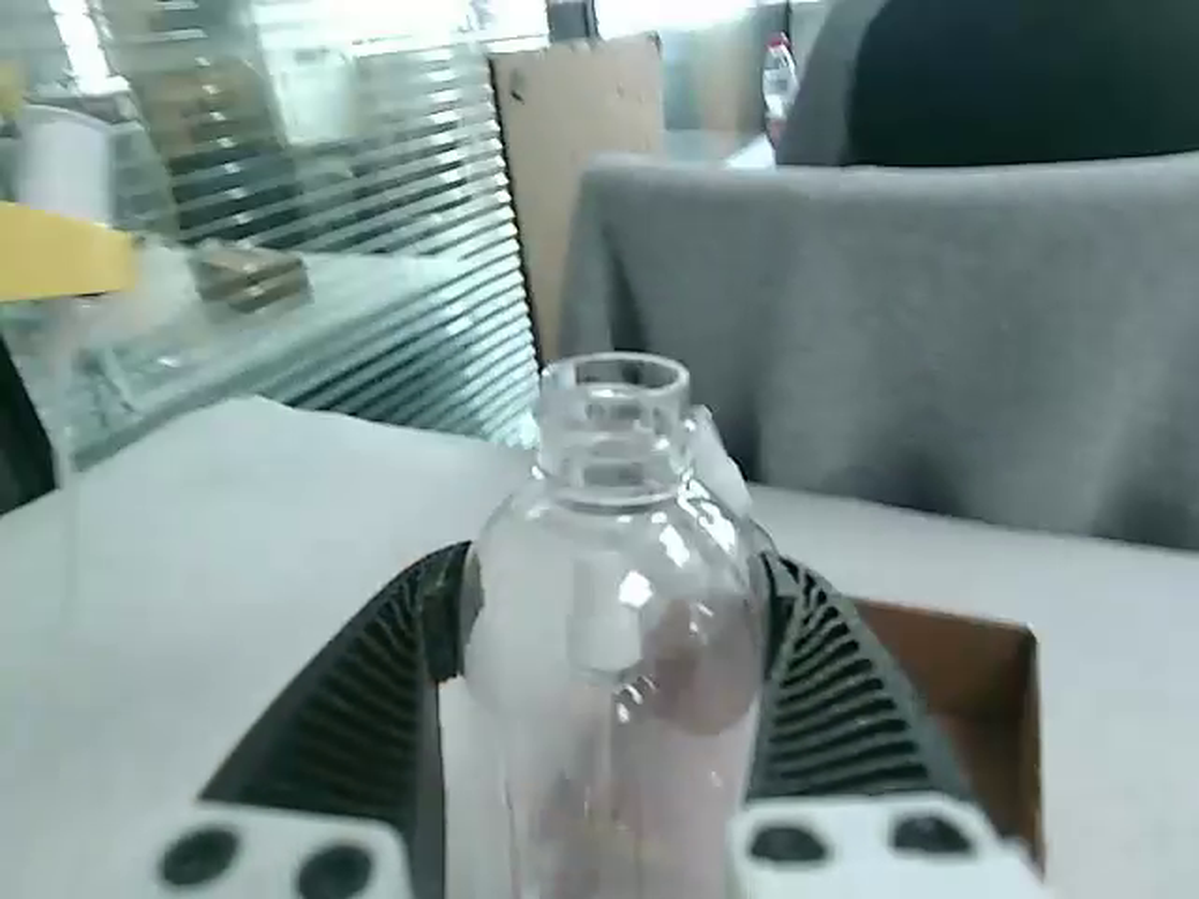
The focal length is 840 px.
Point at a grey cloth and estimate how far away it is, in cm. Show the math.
Position in the image: (967, 341)
Edge pixels: (879, 171), (879, 501)
Span in pixels = 501 - 171 = 330 px
Real span: about 21.5 cm
Distance = focal length * real span / span in pixels = 840 * 21.5 / 330 = 54.7 cm
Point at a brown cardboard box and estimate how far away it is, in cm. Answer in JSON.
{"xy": [971, 665], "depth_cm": 36.6}
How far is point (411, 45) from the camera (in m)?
1.23
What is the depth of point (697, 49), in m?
2.30
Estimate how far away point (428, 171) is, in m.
1.27
